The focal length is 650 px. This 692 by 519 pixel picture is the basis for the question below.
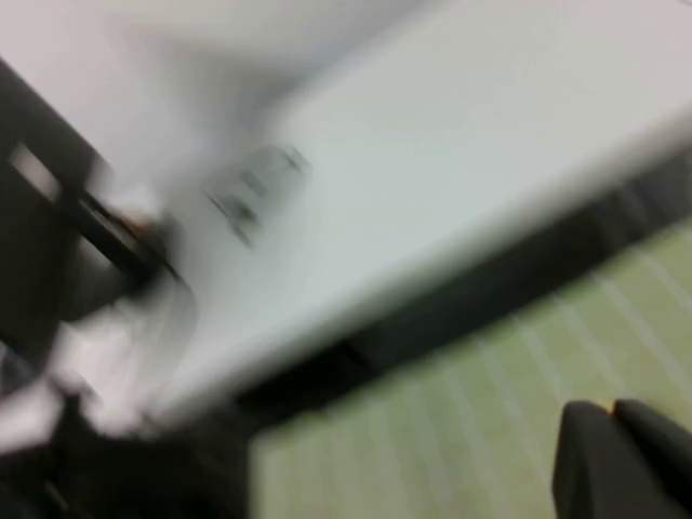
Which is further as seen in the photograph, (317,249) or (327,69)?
(327,69)

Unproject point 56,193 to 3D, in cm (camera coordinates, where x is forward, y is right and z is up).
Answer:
(75.8, -32.9, 9.3)

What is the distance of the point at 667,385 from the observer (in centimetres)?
50.4

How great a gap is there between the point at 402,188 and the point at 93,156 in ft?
1.280

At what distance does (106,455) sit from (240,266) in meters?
0.416

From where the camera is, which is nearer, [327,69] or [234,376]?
[234,376]

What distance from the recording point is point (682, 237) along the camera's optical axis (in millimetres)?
589

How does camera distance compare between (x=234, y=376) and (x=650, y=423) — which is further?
(x=234, y=376)

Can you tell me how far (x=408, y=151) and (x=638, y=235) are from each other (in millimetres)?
282

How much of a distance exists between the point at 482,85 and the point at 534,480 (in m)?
0.498

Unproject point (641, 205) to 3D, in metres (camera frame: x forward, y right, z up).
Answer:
(0.741, 0.334, 0.076)

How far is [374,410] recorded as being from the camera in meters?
0.624

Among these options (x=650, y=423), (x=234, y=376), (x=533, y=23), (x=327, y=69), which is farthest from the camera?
(x=327, y=69)

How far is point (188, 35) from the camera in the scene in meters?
0.902

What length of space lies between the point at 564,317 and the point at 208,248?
50.0 centimetres

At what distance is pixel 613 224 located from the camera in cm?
75.1

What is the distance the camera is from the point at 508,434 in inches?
21.18

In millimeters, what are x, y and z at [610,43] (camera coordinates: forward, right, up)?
(736, 297, 256)

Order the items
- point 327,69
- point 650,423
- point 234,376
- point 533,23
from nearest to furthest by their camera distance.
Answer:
point 650,423, point 234,376, point 533,23, point 327,69

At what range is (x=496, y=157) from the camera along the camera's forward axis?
0.703 meters

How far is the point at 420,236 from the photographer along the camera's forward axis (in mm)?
681

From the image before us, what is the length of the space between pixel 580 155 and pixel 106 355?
638 millimetres

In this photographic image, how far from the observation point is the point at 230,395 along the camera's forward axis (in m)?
0.738
